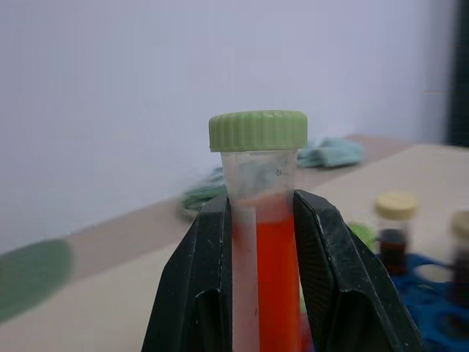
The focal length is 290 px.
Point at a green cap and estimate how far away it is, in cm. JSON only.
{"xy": [258, 131], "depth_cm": 8.4}
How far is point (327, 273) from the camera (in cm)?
6.2
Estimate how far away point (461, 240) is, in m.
0.205
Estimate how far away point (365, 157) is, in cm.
74.1
